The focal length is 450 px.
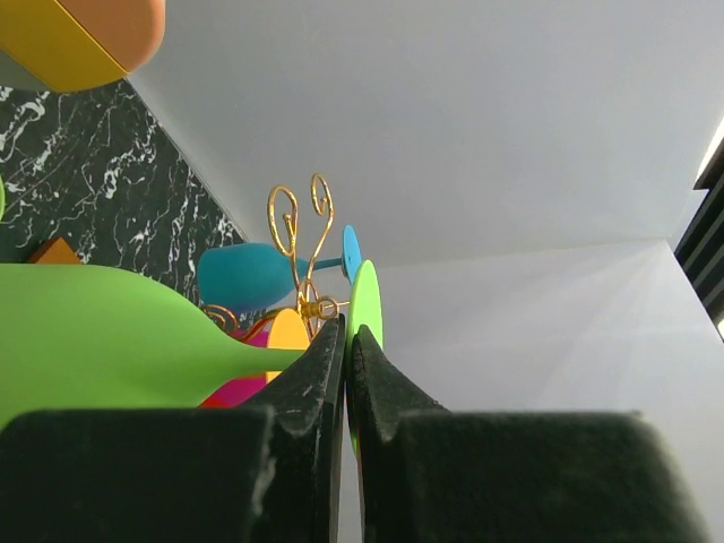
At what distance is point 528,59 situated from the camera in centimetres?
68.9

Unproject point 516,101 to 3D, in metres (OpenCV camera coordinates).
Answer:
(0.277, -0.295, 0.750)

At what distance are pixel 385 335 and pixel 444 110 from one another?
0.52m

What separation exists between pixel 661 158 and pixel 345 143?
60.4cm

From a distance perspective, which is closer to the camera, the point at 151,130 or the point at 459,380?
the point at 151,130

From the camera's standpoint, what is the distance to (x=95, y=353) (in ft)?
0.49

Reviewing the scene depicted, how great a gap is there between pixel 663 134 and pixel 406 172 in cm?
46.7

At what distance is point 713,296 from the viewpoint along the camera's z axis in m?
2.76

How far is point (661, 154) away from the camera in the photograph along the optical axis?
32.68 inches

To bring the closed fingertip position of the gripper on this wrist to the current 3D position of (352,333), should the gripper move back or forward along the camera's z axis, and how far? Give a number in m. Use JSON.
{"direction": "back", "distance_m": 0.018}

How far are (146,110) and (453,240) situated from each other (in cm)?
69.4

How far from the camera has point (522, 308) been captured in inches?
38.89

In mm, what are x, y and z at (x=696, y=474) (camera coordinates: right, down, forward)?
(571, 333, 730)

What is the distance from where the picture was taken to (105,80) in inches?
16.28

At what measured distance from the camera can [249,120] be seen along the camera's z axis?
790 millimetres

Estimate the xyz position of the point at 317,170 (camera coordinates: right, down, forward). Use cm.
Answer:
(-7.3, -20.9, 89.1)

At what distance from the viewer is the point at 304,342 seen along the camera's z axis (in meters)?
0.30

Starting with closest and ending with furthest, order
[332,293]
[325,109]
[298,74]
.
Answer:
1. [298,74]
2. [325,109]
3. [332,293]

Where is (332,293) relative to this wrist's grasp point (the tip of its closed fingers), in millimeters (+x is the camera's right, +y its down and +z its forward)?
(-54, 30, 998)

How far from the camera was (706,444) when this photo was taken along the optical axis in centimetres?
75.0

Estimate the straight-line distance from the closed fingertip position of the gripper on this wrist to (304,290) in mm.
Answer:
245

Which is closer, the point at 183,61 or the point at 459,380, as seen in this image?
the point at 183,61

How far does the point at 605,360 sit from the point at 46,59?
978 mm

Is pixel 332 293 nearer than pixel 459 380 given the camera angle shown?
No

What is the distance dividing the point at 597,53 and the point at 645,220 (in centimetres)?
45.9

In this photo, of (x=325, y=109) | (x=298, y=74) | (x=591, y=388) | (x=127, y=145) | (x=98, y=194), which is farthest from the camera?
(x=591, y=388)

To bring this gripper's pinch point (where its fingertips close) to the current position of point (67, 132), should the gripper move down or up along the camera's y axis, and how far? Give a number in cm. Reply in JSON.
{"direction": "up", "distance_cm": 19.7}
